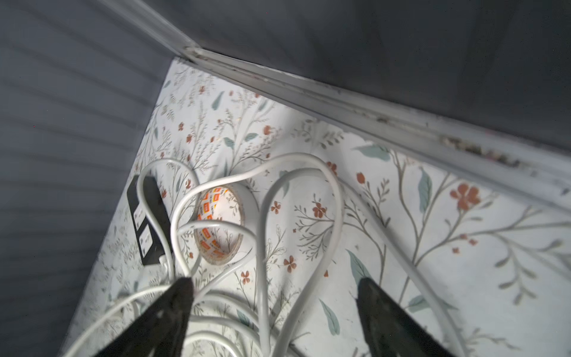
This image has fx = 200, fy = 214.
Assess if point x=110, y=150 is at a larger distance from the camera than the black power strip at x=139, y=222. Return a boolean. True
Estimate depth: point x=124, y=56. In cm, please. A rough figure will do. The camera is 41 cm from point x=124, y=56.
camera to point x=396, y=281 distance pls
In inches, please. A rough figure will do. About 6 in from the camera.
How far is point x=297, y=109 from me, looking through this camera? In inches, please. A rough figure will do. It's 9 in away.
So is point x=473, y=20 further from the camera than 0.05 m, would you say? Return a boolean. True
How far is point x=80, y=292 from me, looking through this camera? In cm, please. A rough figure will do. Around 55 cm.
